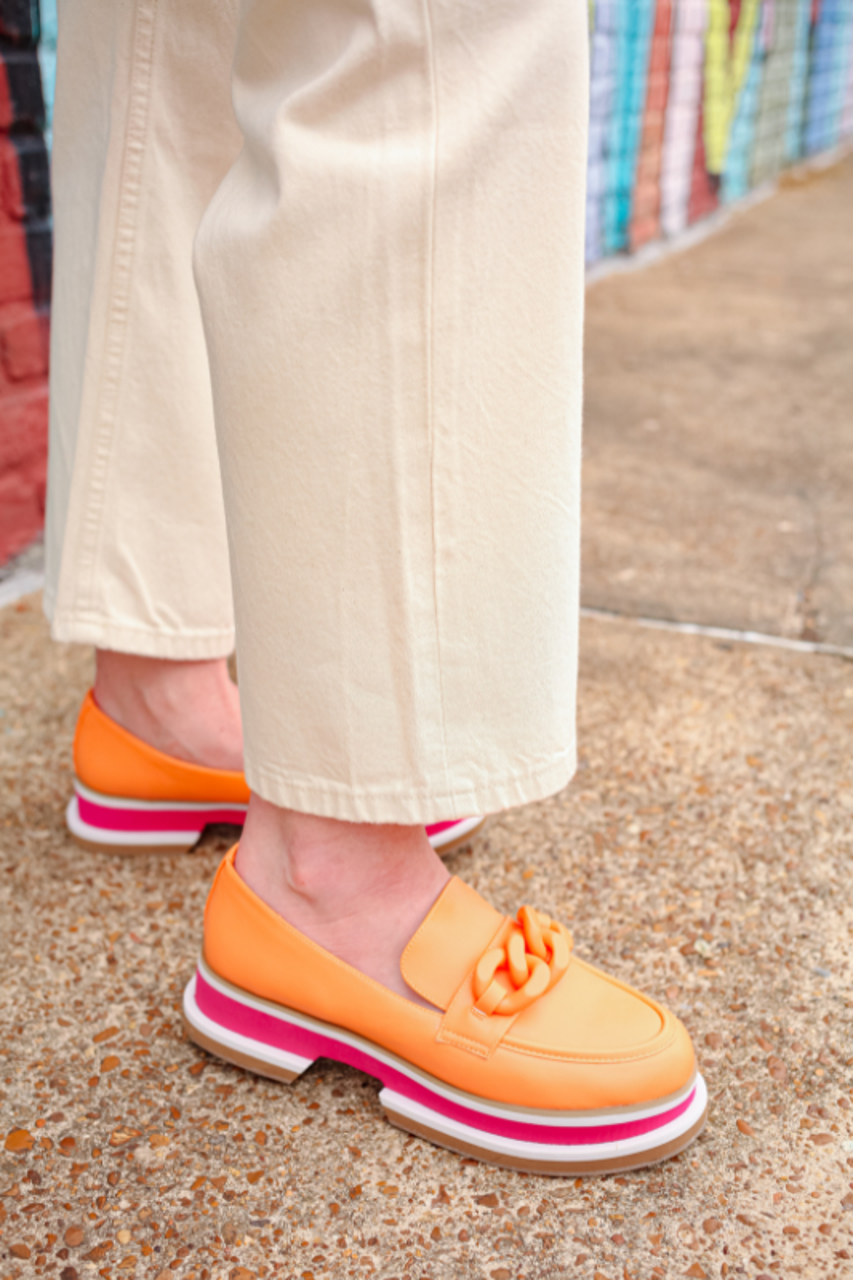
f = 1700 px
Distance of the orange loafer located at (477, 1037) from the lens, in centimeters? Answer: 85.0 centimeters, roughly.
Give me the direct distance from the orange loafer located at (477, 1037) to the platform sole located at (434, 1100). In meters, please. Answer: 0.043 meters or so.
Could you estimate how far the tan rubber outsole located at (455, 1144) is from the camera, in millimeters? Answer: Looks like 860 millimeters.
